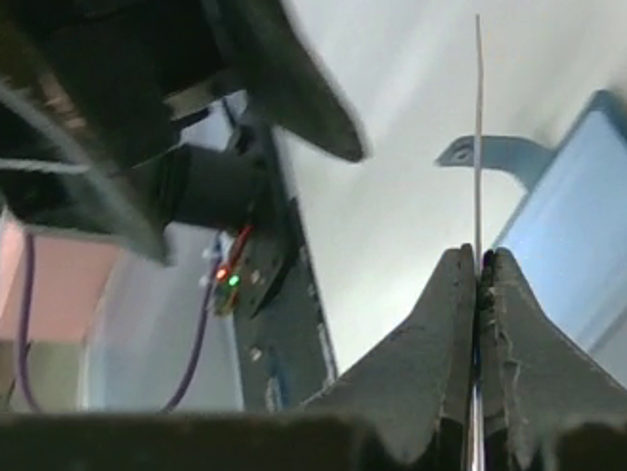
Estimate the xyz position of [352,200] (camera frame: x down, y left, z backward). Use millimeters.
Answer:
(-22, -27, -524)

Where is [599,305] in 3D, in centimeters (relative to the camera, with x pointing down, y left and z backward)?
(2.6, -10.6, -29.5)

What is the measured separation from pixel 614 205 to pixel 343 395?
240 millimetres

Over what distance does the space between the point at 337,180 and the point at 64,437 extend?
519 millimetres

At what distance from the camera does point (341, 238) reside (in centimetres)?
52.9

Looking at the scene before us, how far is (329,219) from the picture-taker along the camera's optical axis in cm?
55.1

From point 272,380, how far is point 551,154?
0.968 feet

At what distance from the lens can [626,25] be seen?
1.045 feet

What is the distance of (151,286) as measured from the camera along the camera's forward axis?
3.012ft

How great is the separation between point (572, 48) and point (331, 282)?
0.24 metres

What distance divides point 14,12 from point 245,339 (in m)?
0.41

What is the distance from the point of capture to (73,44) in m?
0.26

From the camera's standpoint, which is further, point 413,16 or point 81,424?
point 413,16

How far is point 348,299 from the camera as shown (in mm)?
506

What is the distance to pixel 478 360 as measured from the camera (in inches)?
3.71

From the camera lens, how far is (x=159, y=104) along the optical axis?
0.895ft

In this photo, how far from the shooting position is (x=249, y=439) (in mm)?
35

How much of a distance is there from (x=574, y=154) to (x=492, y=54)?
10.8 cm

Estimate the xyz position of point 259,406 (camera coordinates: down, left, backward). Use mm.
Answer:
(115, 33, -590)
